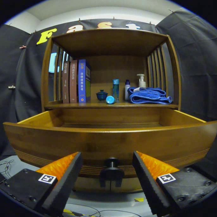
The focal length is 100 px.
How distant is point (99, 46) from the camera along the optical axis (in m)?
0.537

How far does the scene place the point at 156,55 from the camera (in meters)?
0.541

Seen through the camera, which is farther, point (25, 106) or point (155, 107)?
point (25, 106)

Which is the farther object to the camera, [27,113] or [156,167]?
[27,113]

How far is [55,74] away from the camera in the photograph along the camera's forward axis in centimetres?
47.0

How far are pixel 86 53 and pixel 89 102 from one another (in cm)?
42.7

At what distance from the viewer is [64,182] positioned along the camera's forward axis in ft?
0.205

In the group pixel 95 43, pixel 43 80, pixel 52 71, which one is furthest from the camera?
pixel 52 71

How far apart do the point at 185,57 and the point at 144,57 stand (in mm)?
731

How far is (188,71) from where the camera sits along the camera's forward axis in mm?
861

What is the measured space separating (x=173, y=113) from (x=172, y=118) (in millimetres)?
25

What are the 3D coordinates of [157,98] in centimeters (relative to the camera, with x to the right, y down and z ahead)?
(20.5, -4.9, 40.2)

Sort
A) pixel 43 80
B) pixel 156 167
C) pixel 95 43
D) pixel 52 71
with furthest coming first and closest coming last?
pixel 52 71
pixel 95 43
pixel 43 80
pixel 156 167

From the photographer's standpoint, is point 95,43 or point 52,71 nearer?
point 95,43

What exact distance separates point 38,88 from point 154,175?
4.723 ft

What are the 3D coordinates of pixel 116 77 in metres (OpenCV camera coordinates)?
(0.060, -0.255, 0.715)

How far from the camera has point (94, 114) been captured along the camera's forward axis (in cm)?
46.4

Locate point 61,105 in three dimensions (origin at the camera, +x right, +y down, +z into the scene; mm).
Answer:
(-188, -14, 393)

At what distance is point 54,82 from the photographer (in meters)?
0.470

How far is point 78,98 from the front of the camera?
1.901ft

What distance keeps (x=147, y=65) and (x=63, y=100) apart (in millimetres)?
636

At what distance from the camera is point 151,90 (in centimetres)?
44.4

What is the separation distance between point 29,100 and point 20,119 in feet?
1.154
